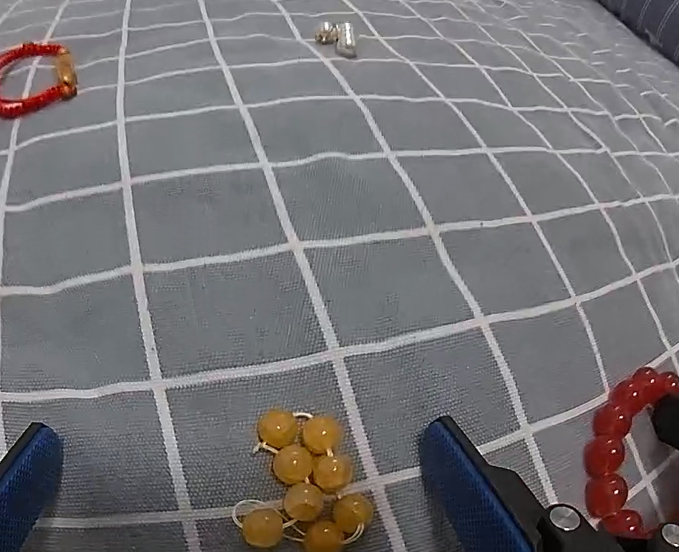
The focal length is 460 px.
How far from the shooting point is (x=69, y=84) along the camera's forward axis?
171 mm

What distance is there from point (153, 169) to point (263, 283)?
0.061 meters

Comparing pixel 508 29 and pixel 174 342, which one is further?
pixel 508 29

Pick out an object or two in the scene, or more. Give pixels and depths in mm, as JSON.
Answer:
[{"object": "gold charm", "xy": [66, 74], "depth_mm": 174}, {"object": "white grid", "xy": [214, 204], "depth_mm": 144}]

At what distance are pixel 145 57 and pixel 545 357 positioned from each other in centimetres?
22.2

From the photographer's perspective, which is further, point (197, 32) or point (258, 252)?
point (197, 32)

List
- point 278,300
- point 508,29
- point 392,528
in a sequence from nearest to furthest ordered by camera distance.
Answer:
1. point 392,528
2. point 278,300
3. point 508,29

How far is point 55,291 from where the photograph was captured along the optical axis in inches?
4.61

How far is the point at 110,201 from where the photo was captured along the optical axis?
5.42 inches

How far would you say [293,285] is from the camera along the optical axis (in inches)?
5.26

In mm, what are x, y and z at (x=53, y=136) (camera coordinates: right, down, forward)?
(-113, -60, 152)

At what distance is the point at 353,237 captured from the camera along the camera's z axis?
5.80 inches

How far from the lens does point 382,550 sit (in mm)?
98

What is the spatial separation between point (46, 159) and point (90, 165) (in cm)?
2.1

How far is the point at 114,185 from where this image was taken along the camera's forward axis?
14.1 centimetres

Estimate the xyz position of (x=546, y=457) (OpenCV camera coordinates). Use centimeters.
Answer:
(6.6, 5.2, 12.0)

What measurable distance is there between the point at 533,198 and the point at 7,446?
0.681 feet

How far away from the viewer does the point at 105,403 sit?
105mm
